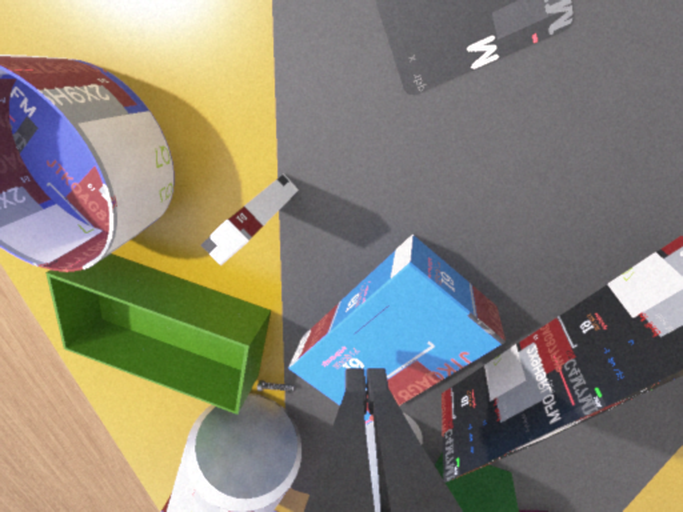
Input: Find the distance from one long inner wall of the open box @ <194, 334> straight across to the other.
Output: 2.1 inches
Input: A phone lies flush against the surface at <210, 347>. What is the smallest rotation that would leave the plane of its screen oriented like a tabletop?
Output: 0 degrees
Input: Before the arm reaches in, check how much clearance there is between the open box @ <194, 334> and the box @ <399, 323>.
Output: 0.8 inches
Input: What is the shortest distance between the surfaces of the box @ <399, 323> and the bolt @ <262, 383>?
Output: 1.4 inches
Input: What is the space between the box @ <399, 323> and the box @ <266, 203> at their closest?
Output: 2.0 inches
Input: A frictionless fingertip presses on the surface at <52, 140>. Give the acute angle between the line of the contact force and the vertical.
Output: 0 degrees
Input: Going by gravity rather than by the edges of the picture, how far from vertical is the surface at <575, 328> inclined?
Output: 0 degrees
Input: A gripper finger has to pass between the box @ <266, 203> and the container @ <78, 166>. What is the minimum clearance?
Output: 1.7 inches
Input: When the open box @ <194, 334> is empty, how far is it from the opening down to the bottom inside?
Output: 1.1 inches
